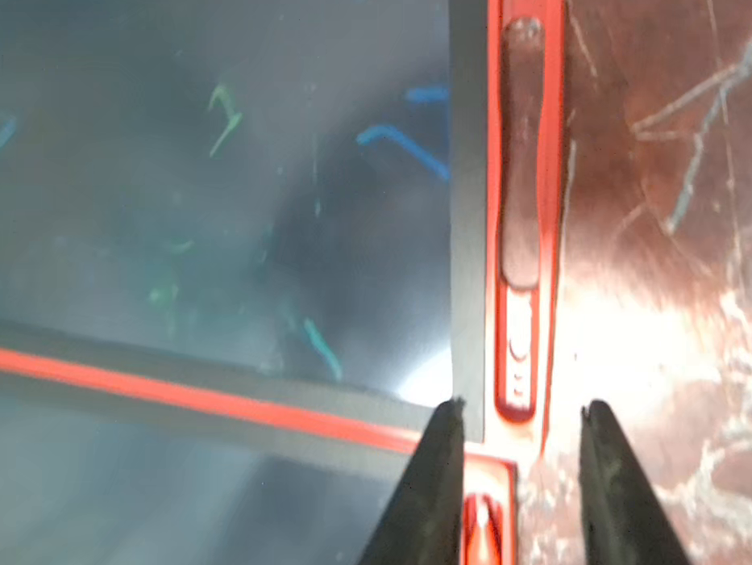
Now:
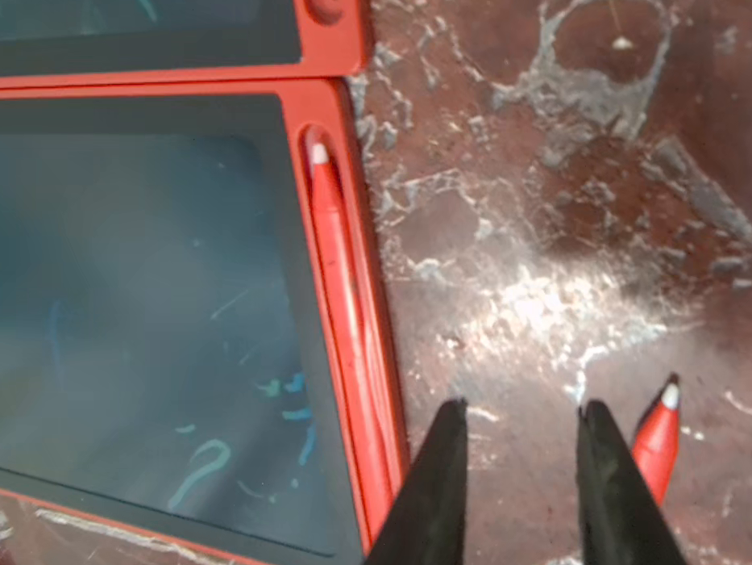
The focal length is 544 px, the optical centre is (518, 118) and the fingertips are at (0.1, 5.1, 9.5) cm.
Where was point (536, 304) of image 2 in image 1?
out of view
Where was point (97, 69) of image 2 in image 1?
[268, 399]
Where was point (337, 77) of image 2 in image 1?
[512, 462]
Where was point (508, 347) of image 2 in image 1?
out of view
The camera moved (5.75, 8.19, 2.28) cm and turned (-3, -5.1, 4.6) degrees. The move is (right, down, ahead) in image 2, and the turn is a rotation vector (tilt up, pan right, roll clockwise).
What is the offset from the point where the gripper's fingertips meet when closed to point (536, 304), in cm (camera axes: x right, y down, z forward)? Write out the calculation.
Same point in image 1: out of view, so can't triangulate
Depth: about 12.4 cm
Right of the camera: about 0.4 cm
Down from the camera: about 3.9 cm
Offset = (right, down, depth) - fingertips = (0.4, 3.9, 12.4) - (0.1, 5.1, 9.5) = (0.3, -1.2, 2.9) cm
Between the fingers? no
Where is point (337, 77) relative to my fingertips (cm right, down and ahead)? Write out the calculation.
Same point in image 1: (512, 462)
Lens distortion: small, but non-square pixels can throw off triangulation
Depth: about 12.3 cm
Right of the camera = (x - centre x) * depth / focal length = (337 - 518) * 12.3 / 544 = -4.1 cm
Down from the camera = (y - centre y) * depth / focal length = (77 - 118) * 12.3 / 544 = -0.9 cm
Offset = (right, down, depth) - fingertips = (-4.1, -0.9, 12.3) - (0.1, 5.1, 9.5) = (-4.2, -6.0, 2.8) cm
Between the fingers? no
